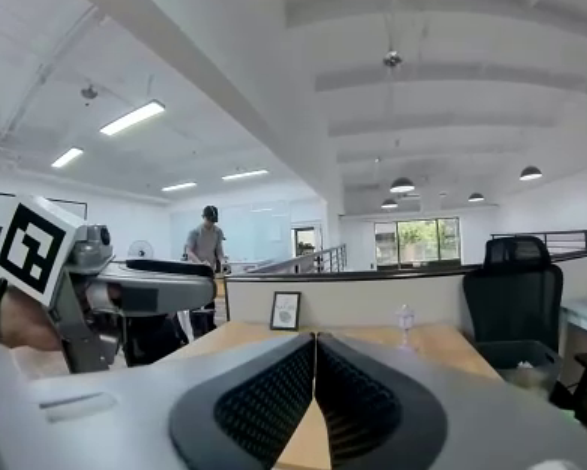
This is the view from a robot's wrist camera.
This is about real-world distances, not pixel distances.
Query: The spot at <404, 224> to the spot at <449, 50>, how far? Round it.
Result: They're about 4.4 m apart.
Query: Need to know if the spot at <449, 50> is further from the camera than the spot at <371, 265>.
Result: No
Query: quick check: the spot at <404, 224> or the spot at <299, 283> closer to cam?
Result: Looks like the spot at <299, 283>.
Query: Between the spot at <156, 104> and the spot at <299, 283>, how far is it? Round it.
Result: Somewhere around 2.7 m.
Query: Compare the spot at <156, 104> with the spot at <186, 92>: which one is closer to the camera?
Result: Should be the spot at <156, 104>.
